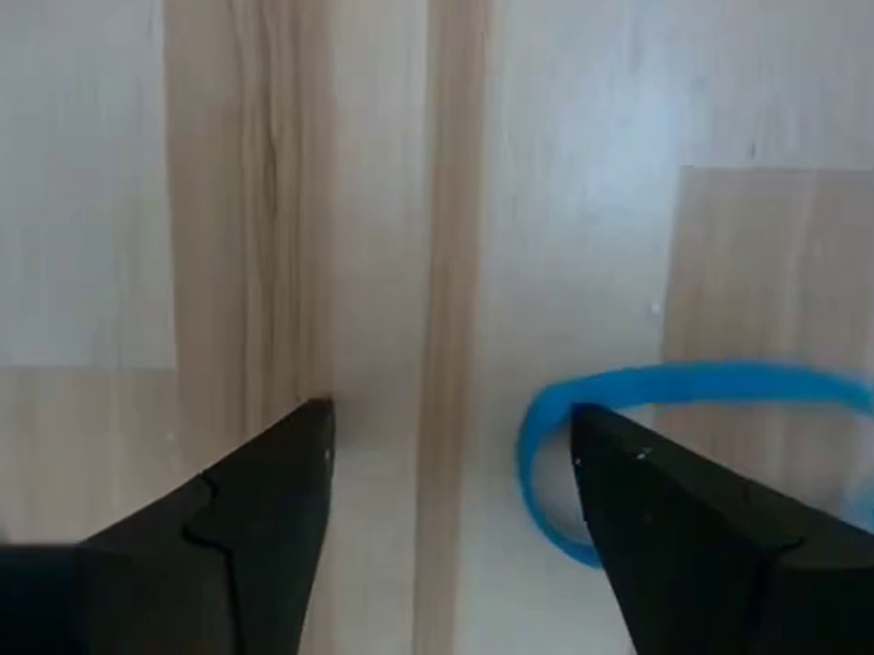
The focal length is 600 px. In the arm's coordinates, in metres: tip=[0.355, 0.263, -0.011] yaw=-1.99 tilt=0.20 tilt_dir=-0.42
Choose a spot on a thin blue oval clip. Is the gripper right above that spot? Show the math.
Thin blue oval clip: at (733, 383)
Going straight down, the gripper lands at: (454, 425)
Offset right in the picture ≈ 0.049 m
Offset up in the picture ≈ 0.009 m
Picture right, in the arm's axes = (cos(yaw), sin(yaw)) = (cos(-1.99), sin(-1.99)) = (-0.407, -0.913)
Picture up, in the arm's axes = (-sin(yaw), cos(yaw)) = (0.913, -0.407)
Move = offset right × picture right + offset up × picture up = 0.049 × (-0.407, -0.913) + 0.009 × (0.913, -0.407) = (-0.012, -0.048) m
Goal = tip + move = (0.355, 0.263) + (-0.012, -0.048) = (0.343, 0.215) m
Distance to move = √((-0.012)² + (-0.048)²) = 0.049 m
Lined up (within 0.02 m)? 0.049 ≥ 0.02, so no
